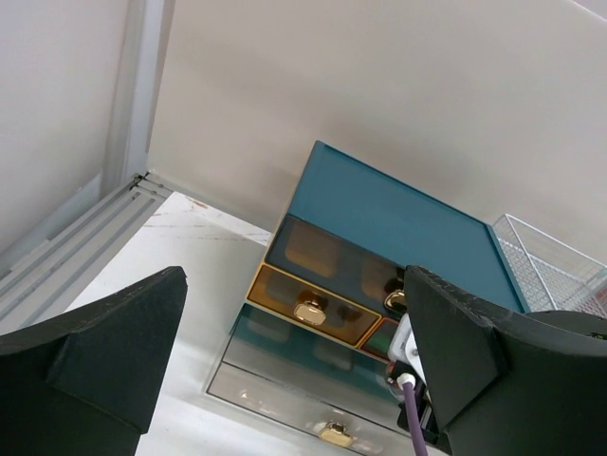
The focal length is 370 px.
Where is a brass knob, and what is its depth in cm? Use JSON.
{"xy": [334, 432], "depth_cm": 43.3}
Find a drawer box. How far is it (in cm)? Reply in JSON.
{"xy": [281, 370], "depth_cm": 51.9}
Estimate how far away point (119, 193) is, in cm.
70.3
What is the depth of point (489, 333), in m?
0.08
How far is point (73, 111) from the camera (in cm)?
56.8
